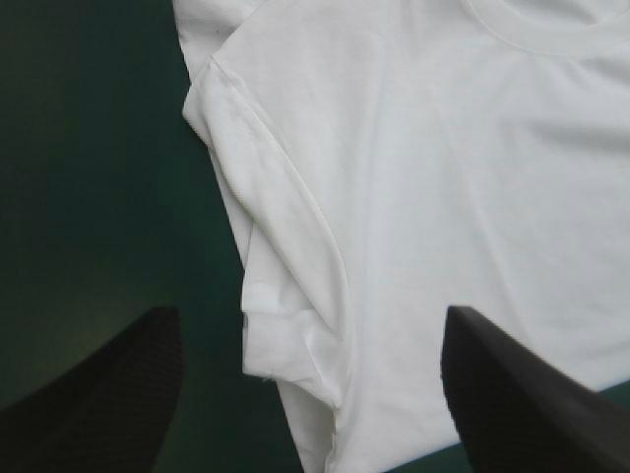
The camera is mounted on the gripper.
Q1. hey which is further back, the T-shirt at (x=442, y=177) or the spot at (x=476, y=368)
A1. the T-shirt at (x=442, y=177)

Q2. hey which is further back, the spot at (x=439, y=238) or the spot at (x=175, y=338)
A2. the spot at (x=439, y=238)

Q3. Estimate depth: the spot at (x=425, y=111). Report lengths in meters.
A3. 0.327 metres

